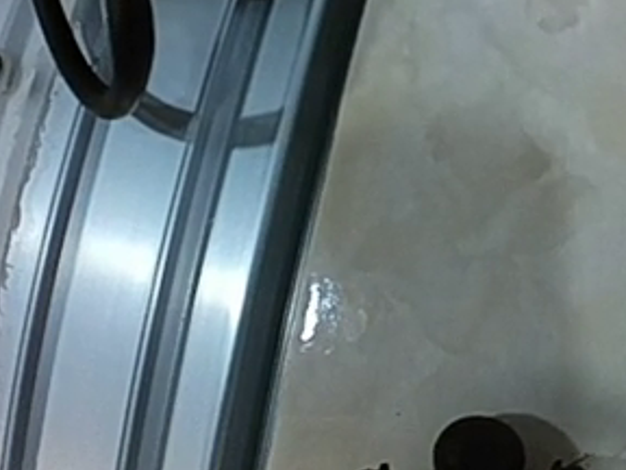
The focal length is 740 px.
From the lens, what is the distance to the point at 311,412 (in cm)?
11.7

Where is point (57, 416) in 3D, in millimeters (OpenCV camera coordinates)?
(-50, 36, 138)

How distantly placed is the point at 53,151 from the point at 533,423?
105mm

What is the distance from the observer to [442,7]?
0.385ft

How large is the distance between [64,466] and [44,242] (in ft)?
0.144

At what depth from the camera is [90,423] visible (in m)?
0.135

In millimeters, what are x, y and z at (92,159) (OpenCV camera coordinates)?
(-44, -14, 142)

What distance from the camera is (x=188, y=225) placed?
5.16 inches

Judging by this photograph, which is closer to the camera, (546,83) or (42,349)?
(546,83)

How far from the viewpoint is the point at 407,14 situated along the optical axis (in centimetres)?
12.0

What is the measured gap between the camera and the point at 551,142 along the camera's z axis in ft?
0.351

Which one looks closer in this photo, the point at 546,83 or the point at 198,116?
the point at 546,83

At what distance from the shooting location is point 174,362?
12.9cm

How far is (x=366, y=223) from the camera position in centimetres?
11.7

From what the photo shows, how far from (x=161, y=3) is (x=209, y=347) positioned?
0.221 ft

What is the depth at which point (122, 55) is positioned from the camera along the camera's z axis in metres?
0.102

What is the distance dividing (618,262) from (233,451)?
0.069 m

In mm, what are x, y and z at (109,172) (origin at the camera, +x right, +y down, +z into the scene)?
(-39, -11, 140)

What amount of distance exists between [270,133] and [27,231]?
5.9cm

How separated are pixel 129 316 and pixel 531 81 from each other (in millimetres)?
82

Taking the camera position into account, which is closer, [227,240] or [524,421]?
[524,421]
